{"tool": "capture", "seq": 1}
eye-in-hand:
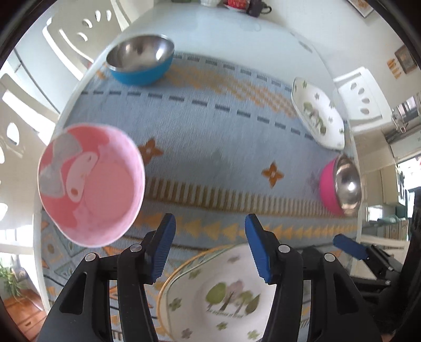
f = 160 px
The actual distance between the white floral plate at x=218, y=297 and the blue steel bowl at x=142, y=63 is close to 39.6 cm.
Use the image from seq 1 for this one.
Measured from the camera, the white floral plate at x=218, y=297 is 17.5 cm away.
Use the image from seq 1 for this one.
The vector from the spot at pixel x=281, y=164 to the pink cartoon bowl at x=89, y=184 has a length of 30.7 cm.
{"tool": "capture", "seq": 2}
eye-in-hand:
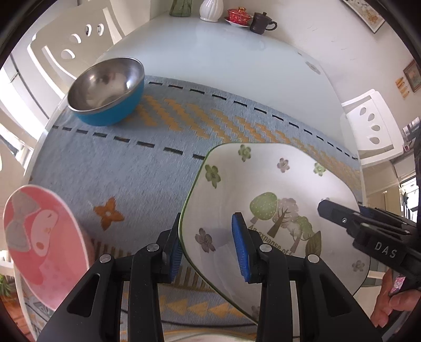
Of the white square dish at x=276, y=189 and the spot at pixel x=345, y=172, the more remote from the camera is the spot at pixel x=345, y=172.
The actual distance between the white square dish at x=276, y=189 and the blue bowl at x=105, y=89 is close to 27.1 cm.
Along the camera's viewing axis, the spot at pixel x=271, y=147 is 16.4 cm out.
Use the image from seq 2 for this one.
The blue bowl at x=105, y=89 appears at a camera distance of 18.2 cm.
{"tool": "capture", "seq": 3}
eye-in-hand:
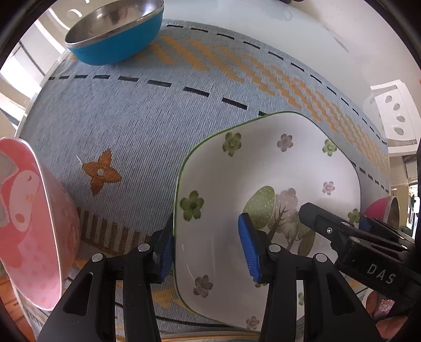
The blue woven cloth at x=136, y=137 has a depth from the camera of 12.9 cm.
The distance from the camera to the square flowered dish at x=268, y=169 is 13.2 cm.
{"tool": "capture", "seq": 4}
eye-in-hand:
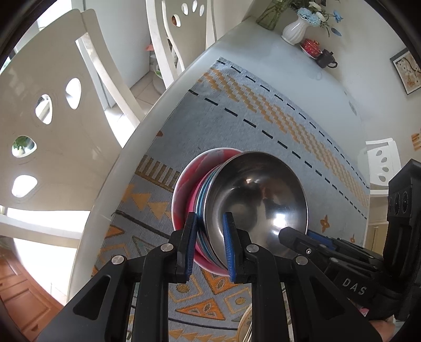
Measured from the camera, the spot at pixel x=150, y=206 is 20.0 cm away.
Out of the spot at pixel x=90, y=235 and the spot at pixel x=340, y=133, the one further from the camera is the spot at pixel x=340, y=133.
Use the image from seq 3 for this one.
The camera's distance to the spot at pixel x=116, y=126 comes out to 12.8 cm.
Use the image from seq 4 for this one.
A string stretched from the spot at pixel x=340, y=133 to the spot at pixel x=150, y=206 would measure 57.7 cm.
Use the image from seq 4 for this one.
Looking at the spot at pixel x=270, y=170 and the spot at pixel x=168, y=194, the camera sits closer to the spot at pixel x=270, y=170.
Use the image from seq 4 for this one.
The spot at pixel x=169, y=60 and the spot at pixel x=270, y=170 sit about 39.8 cm from each other.
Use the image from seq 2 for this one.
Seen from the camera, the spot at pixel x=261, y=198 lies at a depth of 15.3 cm.
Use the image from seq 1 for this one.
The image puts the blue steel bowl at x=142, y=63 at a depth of 22.3 cm.
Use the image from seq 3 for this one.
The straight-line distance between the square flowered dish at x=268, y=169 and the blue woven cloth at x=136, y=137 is 11.8 cm.
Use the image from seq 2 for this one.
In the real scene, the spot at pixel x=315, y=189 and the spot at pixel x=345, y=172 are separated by 23.4 cm, point to point.
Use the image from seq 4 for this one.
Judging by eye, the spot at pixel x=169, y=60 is 34.7 cm from the camera.
